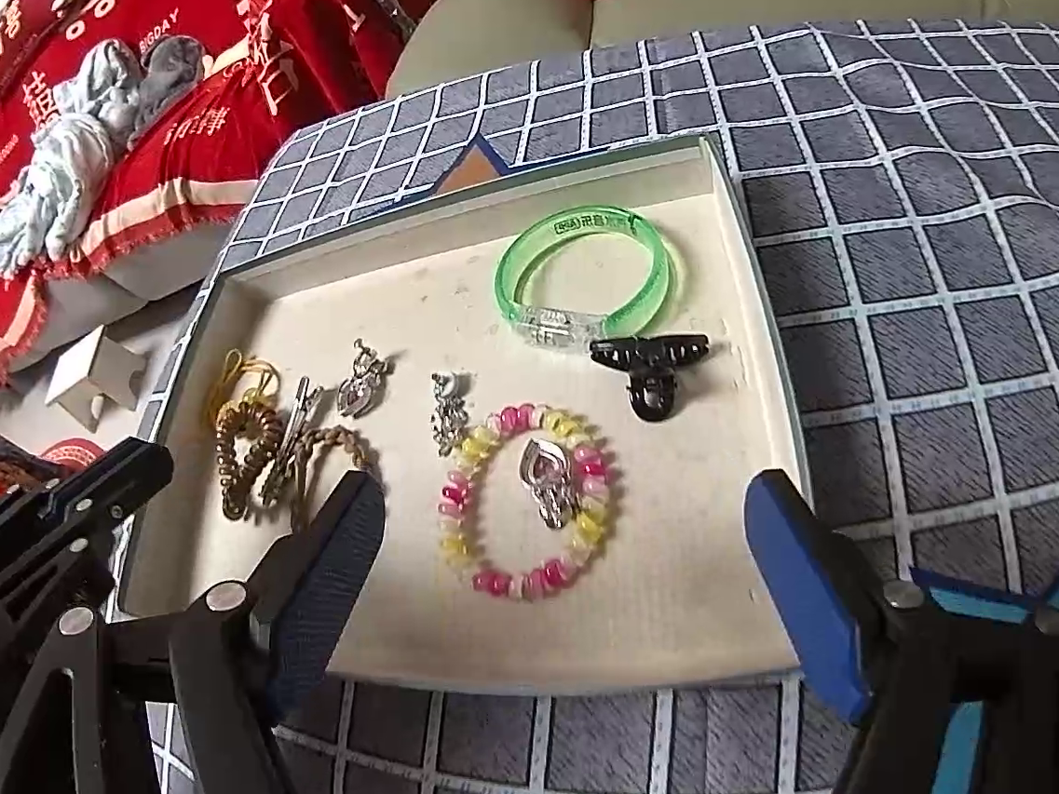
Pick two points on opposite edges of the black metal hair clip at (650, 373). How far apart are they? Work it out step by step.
Actual span ≈ 3.0 cm
Endpoints: (649, 337), (652, 421)
Span in the image = √((652 − 649)² + (421 − 337)²) = 84 px
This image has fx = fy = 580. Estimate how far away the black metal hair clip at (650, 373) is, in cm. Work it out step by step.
Distance from the camera = focal length × actual span / span in the image = 580 × 3.0 / 84 = 20.7 cm
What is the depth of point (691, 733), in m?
0.14
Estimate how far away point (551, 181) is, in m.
0.26
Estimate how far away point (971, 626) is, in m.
0.06
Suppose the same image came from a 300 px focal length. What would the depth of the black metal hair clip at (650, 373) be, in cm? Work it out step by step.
Distance from the camera = focal length × actual span / span in the image = 300 × 3.0 / 84 = 10.7 cm
